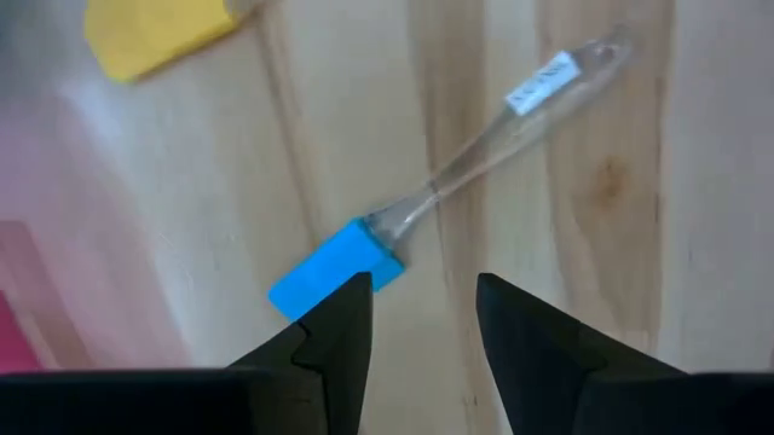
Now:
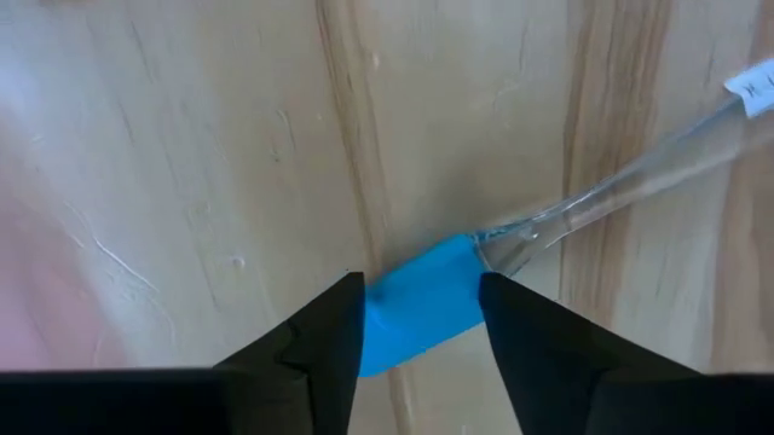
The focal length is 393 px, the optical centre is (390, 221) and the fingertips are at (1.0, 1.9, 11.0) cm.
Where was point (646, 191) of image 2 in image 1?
[488, 164]
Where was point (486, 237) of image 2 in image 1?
[376, 215]
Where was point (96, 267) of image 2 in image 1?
[156, 246]
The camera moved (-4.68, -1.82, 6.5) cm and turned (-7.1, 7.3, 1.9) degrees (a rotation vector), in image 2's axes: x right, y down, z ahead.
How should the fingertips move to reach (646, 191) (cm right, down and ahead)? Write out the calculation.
In image 1: (488, 164)
Lens distortion: small
With the camera's turn undone = (488, 164) rotated by (7.1, -7.3, -1.9) degrees = (435, 113)
Parallax in x = 435 - 646 = -211 px
Pixels from centre = 435 - 390 = 45 px
Depth = (focal length × move right - pixels from centre × move ahead) / parallax = (393 × (-4.68) - 45 × 6.5) / (-211) = (-1839.24 - 292.5) / (-211) = -2131.74 / (-211) = 10.1 cm
Right of the camera = (x - centre x) × depth / focal length = (646 - 390) × 10.1 / 393 = 6.6 cm
Down from the camera = (y - centre y) × depth / focal length = (191 - 221) × 10.1 / 393 = -0.8 cm
Offset = (right, down, depth) - fingertips = (6.6, -0.8, 10.1) - (1.0, 1.9, 11.0) = (5.6, -2.7, -0.9) cm
Would closing now pinch that exact spot? no
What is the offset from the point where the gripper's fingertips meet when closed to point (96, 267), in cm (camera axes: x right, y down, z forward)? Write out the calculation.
In image 1: (156, 246)
Lens distortion: small
With the camera's turn undone = (156, 246) rotated by (7.1, -7.3, -1.9) degrees = (83, 207)
Parallax in y = 207 - 267 = -60 px
Pixels from centre = 207 - 221 = -14 px
Depth = (focal length × move down - pixels from centre × move ahead) / parallax = (393 × (-1.82) - (-14) × 6.5) / (-60) = (-715.26 - (-91)) / (-60) = -624.26 / (-60) = 10.4 cm
Right of the camera = (x - centre x) × depth / focal length = (96 - 390) × 10.4 / 393 = -7.8 cm
Down from the camera = (y - centre y) × depth / focal length = (267 - 221) × 10.4 / 393 = 1.2 cm
Offset = (right, down, depth) - fingertips = (-7.8, 1.2, 10.4) - (1.0, 1.9, 11.0) = (-8.8, -0.7, -0.6) cm
Would closing now pinch that exact spot? no
